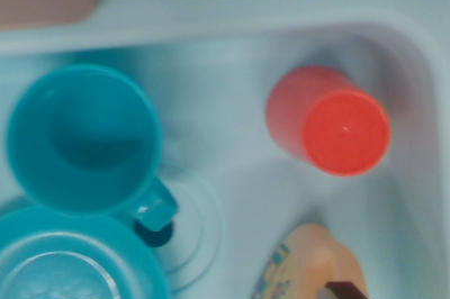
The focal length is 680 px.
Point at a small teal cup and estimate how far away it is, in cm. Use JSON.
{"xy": [84, 129], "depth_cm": 29.4}
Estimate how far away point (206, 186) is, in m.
0.298
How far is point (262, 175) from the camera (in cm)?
29.7
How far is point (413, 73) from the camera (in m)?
0.246
